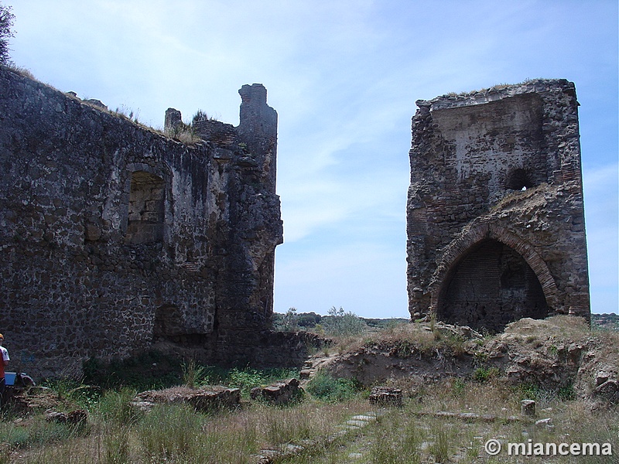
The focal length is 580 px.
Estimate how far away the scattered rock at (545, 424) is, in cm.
760.5
